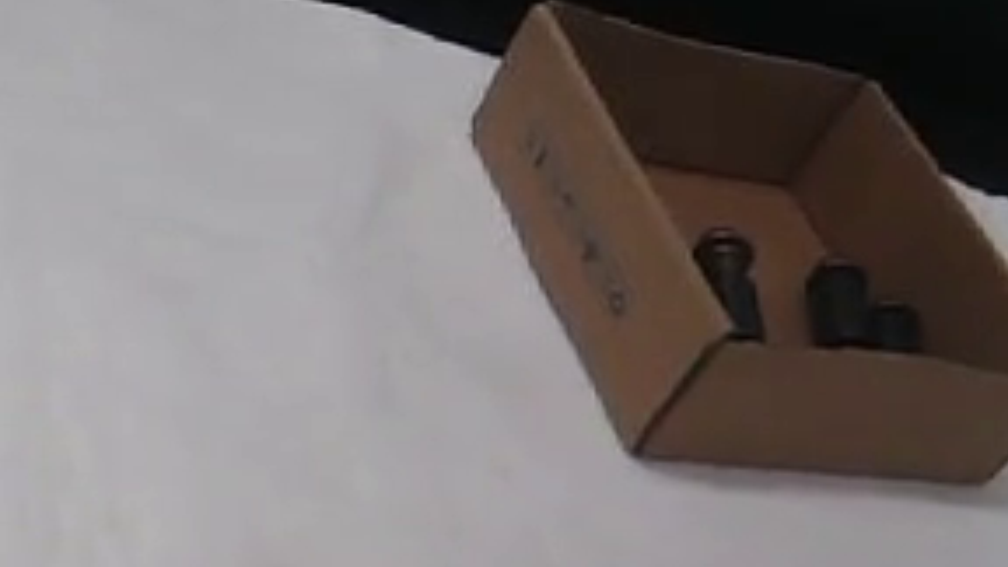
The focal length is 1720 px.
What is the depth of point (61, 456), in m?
0.41
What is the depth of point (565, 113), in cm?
53.4
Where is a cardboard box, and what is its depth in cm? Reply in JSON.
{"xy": [638, 180], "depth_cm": 50.1}
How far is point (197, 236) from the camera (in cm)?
48.9
